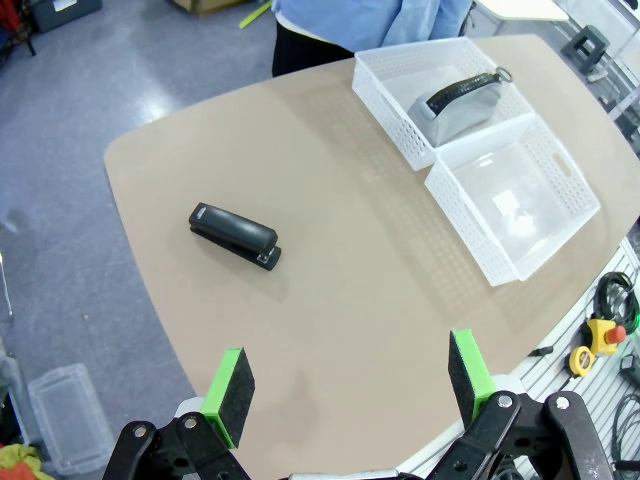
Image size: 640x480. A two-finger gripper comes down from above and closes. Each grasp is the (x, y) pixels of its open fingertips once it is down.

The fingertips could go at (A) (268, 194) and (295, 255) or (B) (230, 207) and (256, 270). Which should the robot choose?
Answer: B

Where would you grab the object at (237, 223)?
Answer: [[224, 257], [240, 210]]

